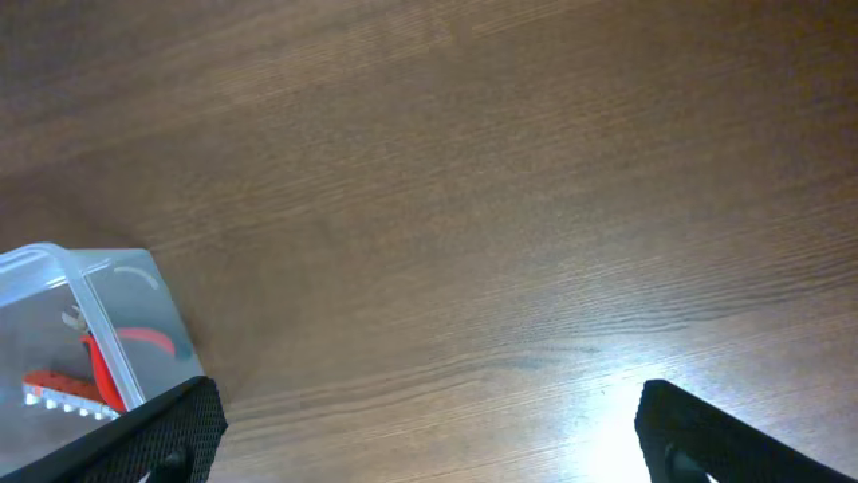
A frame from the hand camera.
Operator check: the container at column 99, row 286 left or right of TCP?
=> Left.
Would the container at column 99, row 286 remain out ahead of the end effector after it moves 10 inches forward? Write 1 for yes and 0 for no.
=> 0
